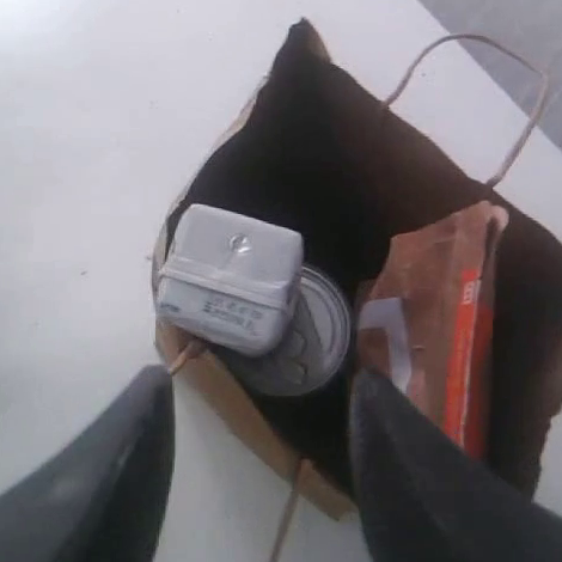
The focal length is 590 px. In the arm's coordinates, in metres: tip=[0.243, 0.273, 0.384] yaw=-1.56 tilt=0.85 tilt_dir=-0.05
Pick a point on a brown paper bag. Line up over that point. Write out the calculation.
Brown paper bag: at (315, 160)
Going straight down, the gripper lands at: (209, 530)
Offset right in the picture: about 0.053 m
Offset up in the picture: about 0.208 m
Picture right, in the arm's axes = (cos(yaw), sin(yaw)) = (cos(-1.56), sin(-1.56)) = (0.011, -1.000)
Picture up, in the arm's axes = (-sin(yaw), cos(yaw)) = (1.000, 0.011)
Move = offset right * picture right + offset up * picture up = 0.053 * (0.011, -1.000) + 0.208 * (1.000, 0.011) = (0.209, -0.051) m
Target = tip + move = (0.243, 0.273) + (0.209, -0.051) = (0.452, 0.222) m
Distance to move = sqrt(0.209^2 + (-0.051)^2) = 0.215 m
Already lined up (within 0.02 m)? 0.215 >= 0.02, so no
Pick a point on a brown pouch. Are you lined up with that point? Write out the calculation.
Brown pouch: at (426, 313)
Going straight down, the gripper lands at: (209, 530)
Offset right in the picture: about 0.084 m
Offset up in the picture: about 0.071 m
Picture right, in the arm's axes = (cos(yaw), sin(yaw)) = (cos(-1.56), sin(-1.56)) = (0.011, -1.000)
Picture up, in the arm's axes = (-sin(yaw), cos(yaw)) = (1.000, 0.011)
Move = offset right * picture right + offset up * picture up = 0.084 * (0.011, -1.000) + 0.071 * (1.000, 0.011) = (0.072, -0.083) m
Target = tip + move = (0.243, 0.273) + (0.072, -0.083) = (0.315, 0.190) m
Distance to move = sqrt(0.072^2 + (-0.083)^2) = 0.110 m
Lined up (within 0.02 m)? 0.110 >= 0.02, so no
